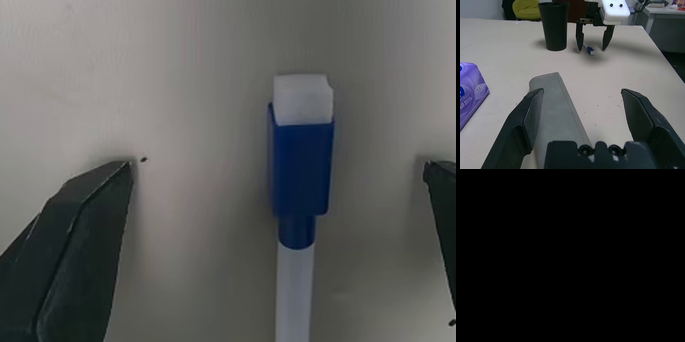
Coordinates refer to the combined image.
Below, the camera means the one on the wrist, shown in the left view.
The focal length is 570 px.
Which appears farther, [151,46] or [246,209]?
[246,209]

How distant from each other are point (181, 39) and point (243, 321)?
85 mm

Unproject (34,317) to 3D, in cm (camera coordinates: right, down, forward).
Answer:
(-2.6, 2.0, 7.7)

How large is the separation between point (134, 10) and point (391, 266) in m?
0.095

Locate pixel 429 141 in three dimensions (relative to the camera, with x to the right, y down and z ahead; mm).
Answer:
(47, -7, 132)

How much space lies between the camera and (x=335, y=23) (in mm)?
115

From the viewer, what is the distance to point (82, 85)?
0.391 ft

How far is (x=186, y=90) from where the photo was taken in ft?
0.397

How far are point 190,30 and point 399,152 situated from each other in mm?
57

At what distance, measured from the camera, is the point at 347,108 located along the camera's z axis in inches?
4.97

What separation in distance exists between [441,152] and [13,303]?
0.100m

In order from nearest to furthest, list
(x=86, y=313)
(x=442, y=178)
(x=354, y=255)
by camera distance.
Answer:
(x=86, y=313), (x=442, y=178), (x=354, y=255)

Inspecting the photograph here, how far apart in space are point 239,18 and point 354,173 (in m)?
0.048

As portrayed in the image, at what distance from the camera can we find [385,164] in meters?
0.135

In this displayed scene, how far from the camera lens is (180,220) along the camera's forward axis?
14.1 cm

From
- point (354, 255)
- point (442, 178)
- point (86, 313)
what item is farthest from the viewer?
point (354, 255)

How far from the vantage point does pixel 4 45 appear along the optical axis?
0.371 ft

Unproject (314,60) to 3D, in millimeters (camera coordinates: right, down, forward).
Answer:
(18, -23, 119)

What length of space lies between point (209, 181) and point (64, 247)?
0.051 m

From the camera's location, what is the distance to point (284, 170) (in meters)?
0.122

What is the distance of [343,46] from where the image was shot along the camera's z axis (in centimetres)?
11.8

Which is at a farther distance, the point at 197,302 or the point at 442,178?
the point at 197,302

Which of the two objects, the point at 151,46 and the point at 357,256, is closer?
the point at 151,46
